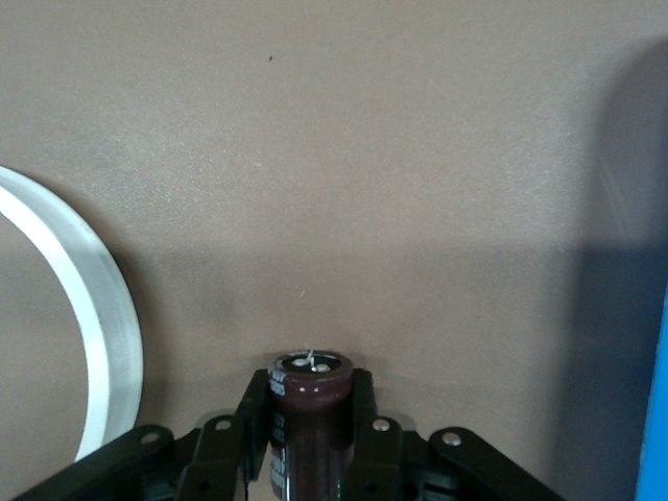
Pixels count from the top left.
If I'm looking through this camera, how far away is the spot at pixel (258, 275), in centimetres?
15.6 cm
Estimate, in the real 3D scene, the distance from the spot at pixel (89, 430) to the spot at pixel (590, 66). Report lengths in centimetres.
21.9 cm
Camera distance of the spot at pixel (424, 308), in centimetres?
15.3 cm
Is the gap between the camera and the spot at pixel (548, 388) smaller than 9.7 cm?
nope
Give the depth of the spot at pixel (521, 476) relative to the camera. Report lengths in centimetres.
9.4 cm
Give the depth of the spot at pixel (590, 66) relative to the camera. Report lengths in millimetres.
143 mm
